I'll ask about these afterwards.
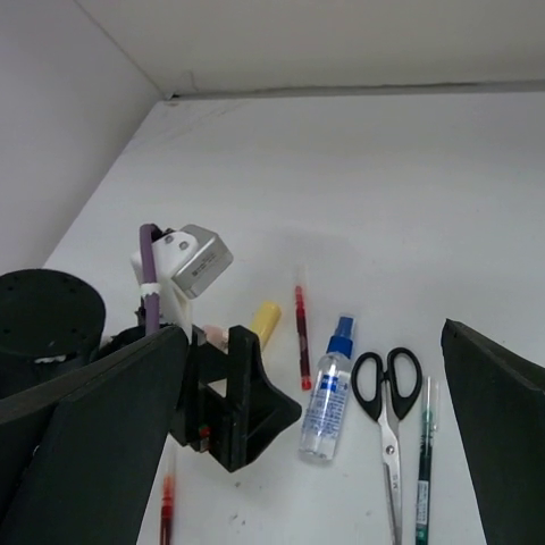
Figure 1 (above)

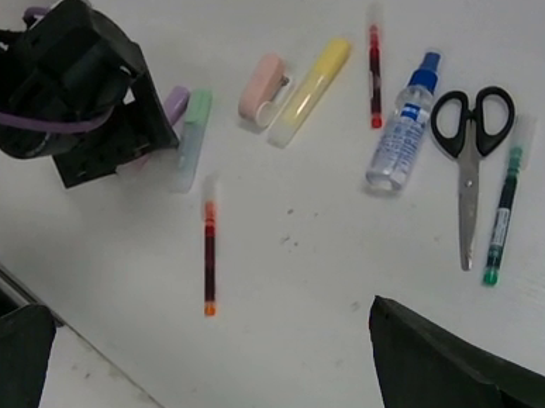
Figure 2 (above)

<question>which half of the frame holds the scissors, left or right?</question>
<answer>right</answer>
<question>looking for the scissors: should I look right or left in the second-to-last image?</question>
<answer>right</answer>
